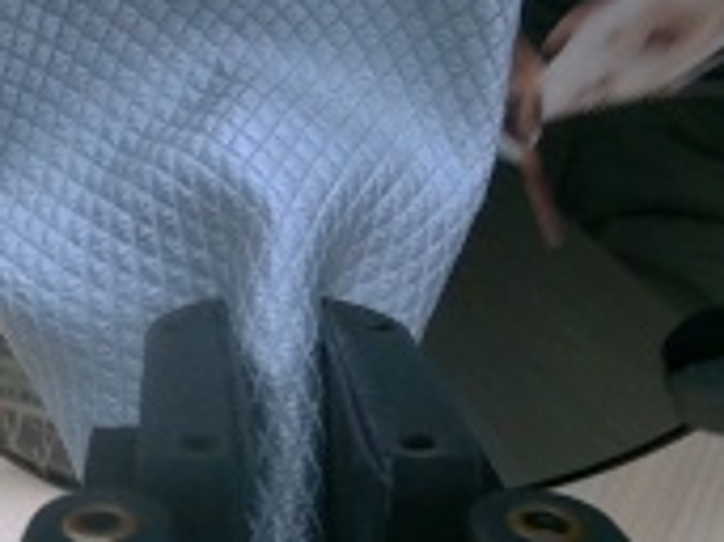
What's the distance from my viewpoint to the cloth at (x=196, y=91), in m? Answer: 0.095 m
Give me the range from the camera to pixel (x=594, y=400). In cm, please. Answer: 21.3 cm
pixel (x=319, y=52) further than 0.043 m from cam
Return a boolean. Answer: true
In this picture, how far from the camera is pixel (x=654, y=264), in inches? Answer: 7.2 in
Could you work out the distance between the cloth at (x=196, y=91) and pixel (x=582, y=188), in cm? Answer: 9.0 cm
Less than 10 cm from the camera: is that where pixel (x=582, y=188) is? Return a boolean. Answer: false
